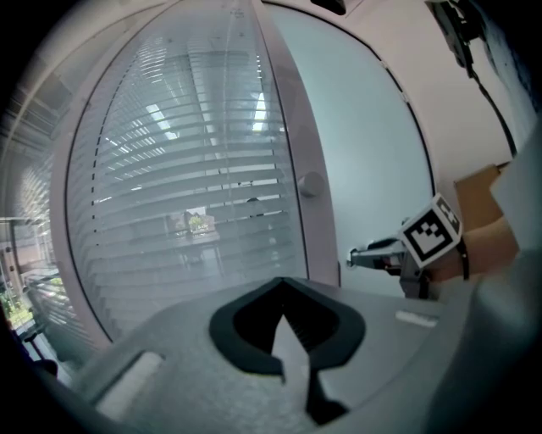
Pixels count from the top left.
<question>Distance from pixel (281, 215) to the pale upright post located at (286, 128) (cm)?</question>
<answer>12.2 centimetres</answer>
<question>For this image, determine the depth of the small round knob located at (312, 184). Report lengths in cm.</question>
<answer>15.6 centimetres</answer>
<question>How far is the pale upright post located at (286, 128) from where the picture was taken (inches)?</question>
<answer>6.2 inches</answer>
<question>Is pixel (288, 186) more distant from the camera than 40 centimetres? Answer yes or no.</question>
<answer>No</answer>
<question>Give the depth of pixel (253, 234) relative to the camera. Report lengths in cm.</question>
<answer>15.3 centimetres</answer>
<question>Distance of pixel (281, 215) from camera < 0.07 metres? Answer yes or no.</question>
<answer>No</answer>
